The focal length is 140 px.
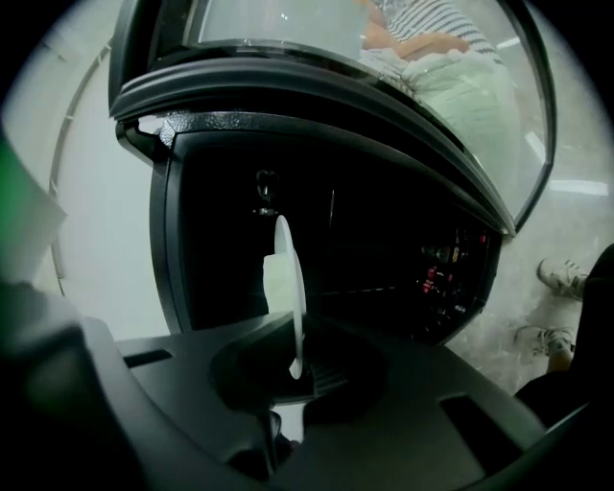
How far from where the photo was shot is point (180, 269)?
0.334ft

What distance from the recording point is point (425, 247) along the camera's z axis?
46.6 cm

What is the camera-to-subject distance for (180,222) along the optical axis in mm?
97

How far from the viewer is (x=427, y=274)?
0.494 metres

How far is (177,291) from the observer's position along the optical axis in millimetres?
102

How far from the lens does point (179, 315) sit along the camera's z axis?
10.5 cm

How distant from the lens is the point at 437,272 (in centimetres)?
45.5
